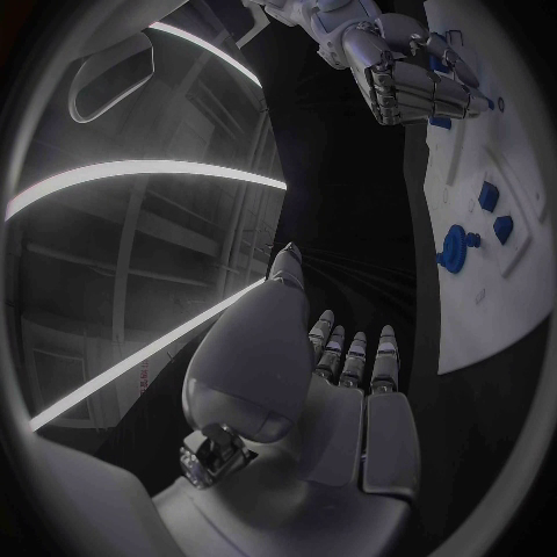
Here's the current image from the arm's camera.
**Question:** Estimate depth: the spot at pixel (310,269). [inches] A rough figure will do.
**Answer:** 55 in

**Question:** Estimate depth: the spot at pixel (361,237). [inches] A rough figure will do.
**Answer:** 47 in

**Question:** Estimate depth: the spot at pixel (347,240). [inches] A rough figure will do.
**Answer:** 50 in

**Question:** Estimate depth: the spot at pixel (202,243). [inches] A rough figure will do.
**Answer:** 88 in

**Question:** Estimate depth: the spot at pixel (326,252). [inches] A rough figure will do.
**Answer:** 53 in

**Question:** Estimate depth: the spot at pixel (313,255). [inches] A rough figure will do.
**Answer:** 56 in

